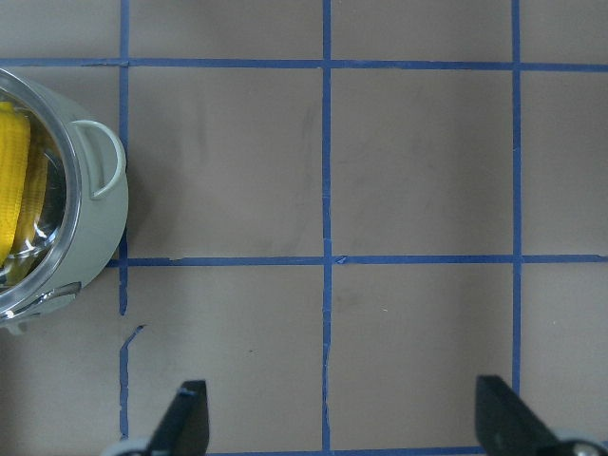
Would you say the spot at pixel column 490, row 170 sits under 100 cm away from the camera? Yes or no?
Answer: yes
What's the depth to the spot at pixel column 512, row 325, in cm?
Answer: about 54.4 cm
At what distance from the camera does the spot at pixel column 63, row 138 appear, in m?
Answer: about 0.390 m
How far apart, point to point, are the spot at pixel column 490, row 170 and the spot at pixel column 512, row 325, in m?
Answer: about 0.193 m
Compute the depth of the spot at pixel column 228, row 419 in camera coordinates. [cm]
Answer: about 53.2 cm
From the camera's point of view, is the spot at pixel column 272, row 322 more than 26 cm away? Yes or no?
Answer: yes
